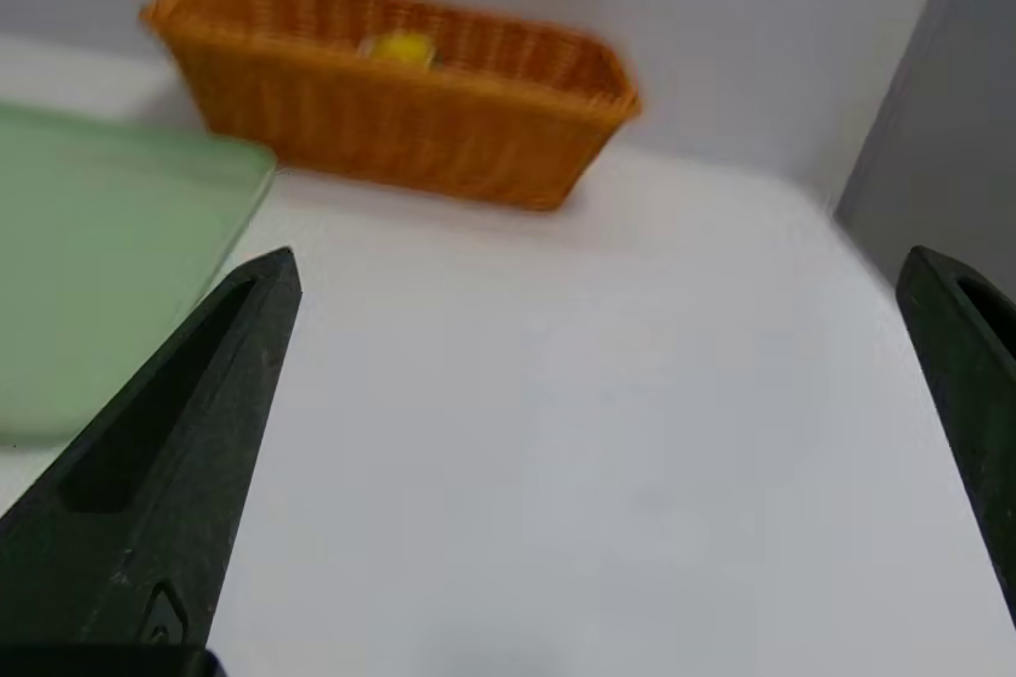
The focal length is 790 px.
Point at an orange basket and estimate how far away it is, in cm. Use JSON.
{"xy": [394, 94], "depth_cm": 43.7}
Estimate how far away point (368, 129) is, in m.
0.46
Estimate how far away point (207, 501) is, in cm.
8.4
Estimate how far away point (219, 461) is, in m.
0.09
